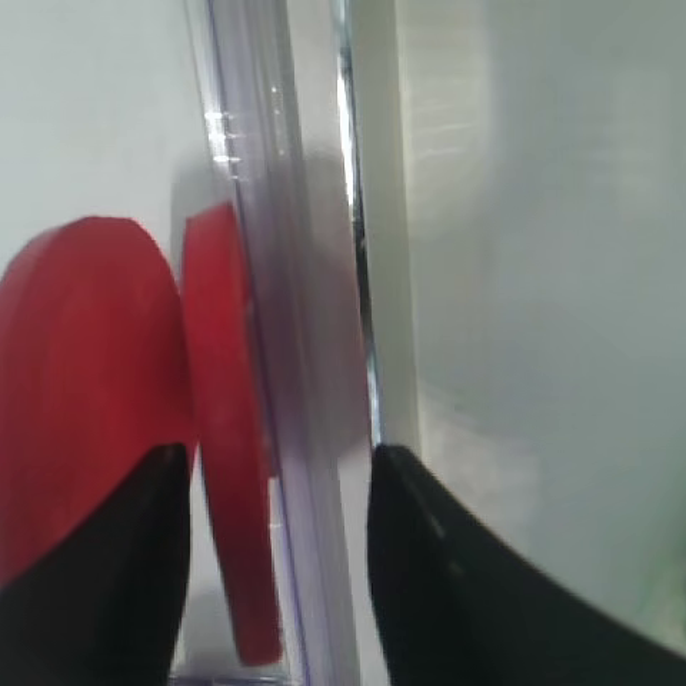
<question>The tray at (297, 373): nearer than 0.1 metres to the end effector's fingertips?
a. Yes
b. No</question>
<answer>a</answer>
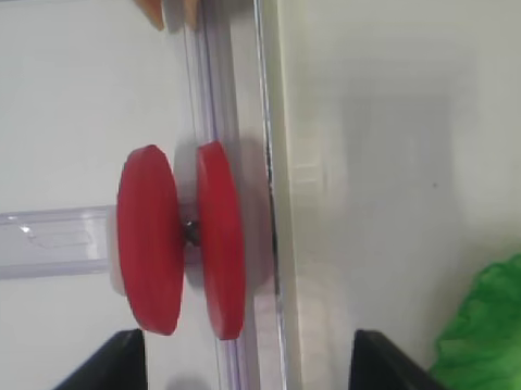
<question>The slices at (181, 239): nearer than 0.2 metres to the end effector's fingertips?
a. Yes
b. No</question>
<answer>a</answer>
